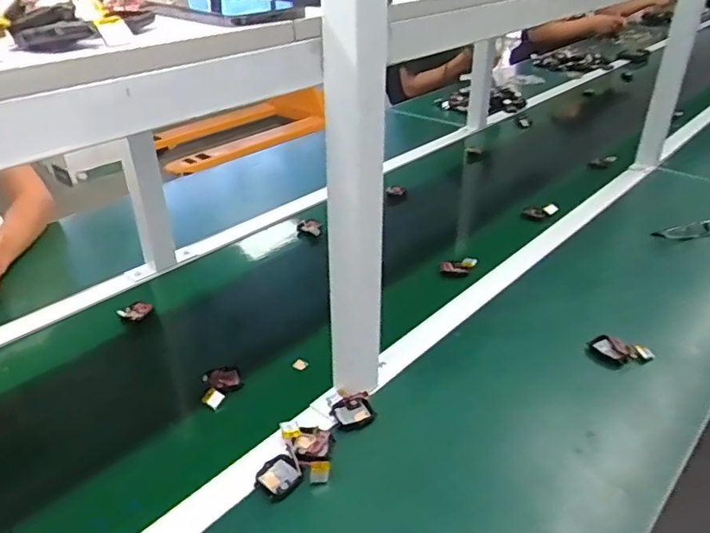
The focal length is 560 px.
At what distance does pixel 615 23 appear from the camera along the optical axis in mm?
1862

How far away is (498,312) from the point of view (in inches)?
29.07

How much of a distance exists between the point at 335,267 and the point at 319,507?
238 mm

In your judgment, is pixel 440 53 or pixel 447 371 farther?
pixel 440 53

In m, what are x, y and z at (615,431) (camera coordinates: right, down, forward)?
(0.280, 0.178, 0.617)

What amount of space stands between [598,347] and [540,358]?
78mm

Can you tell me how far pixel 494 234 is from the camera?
1.401 meters

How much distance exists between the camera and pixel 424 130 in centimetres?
177.8

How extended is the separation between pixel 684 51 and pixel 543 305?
23.99 inches

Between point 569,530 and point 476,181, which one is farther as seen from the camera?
point 476,181

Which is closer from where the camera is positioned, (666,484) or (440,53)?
(666,484)

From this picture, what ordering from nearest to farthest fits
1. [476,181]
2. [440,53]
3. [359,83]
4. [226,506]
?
[359,83], [226,506], [476,181], [440,53]

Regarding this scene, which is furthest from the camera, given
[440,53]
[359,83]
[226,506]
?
[440,53]

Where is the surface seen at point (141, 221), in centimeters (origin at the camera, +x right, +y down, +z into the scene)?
(-32.7, -6.9, 84.2)

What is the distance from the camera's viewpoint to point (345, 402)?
2.072 ft

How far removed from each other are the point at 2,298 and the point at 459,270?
72.1 cm

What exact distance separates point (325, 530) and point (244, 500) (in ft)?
0.275

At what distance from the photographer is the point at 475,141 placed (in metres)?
1.427

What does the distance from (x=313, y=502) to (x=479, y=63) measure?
3.597 feet

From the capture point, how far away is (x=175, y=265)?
90.4 centimetres

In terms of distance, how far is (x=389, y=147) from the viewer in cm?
196.6

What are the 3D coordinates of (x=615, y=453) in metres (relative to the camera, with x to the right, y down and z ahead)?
(0.270, 0.194, 0.593)

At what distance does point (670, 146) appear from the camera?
5.790 ft
